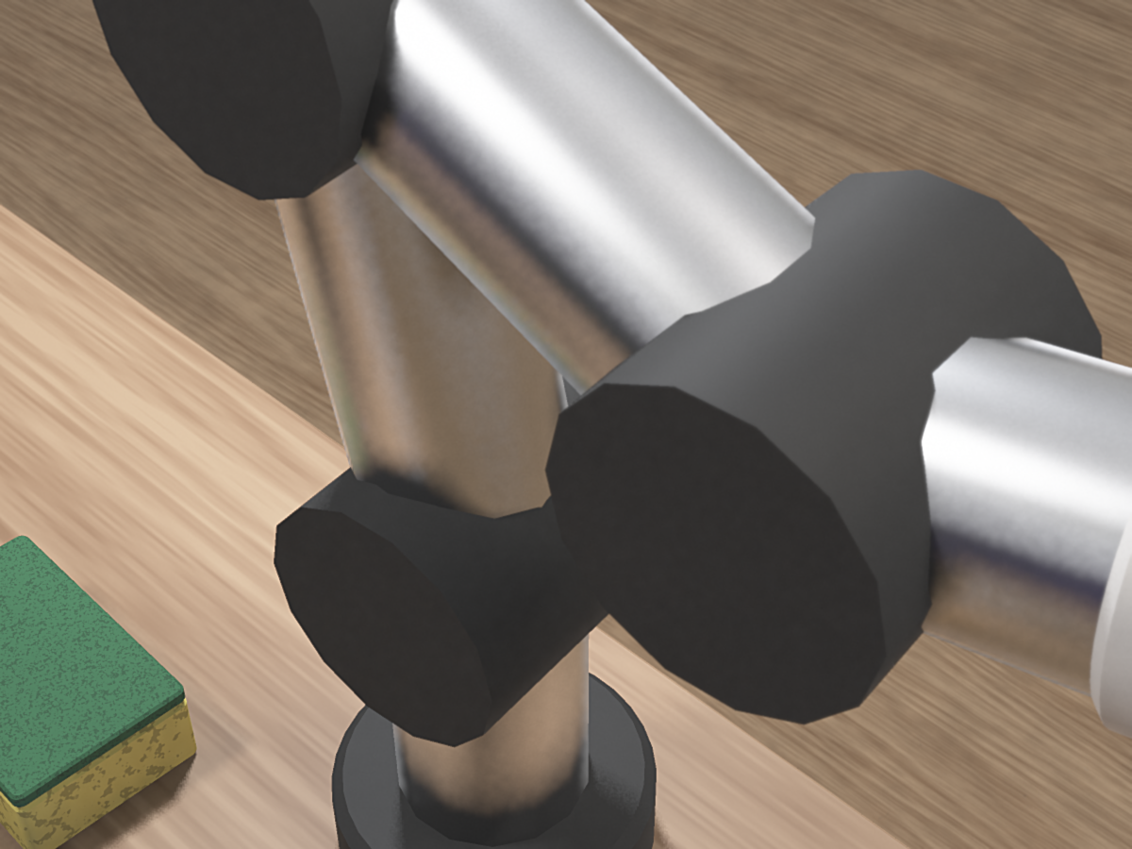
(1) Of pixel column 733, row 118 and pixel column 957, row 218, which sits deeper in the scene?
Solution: pixel column 733, row 118
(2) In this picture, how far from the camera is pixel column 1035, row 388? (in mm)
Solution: ~347 millimetres
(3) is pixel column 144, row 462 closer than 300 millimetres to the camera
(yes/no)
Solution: no
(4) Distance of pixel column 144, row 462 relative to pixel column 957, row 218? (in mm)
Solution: ~464 millimetres
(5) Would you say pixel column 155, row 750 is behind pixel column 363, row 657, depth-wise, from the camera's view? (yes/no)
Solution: yes
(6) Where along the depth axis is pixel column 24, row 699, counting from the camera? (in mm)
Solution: ~628 millimetres
